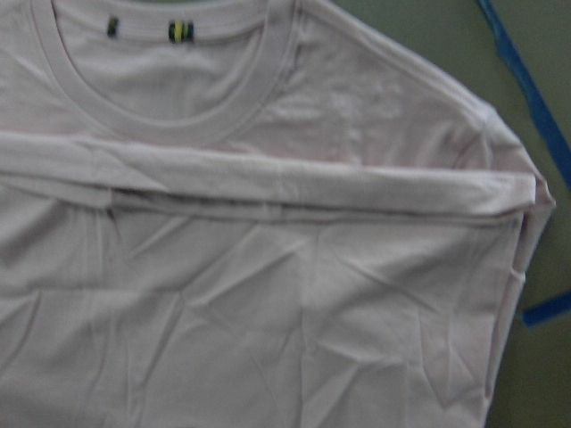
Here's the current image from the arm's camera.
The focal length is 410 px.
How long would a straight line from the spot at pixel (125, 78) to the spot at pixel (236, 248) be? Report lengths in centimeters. Estimated: 13.8 centimeters.
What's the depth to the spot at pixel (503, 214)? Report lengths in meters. Its depth is about 0.238 meters.
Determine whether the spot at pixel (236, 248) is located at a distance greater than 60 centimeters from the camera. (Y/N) N
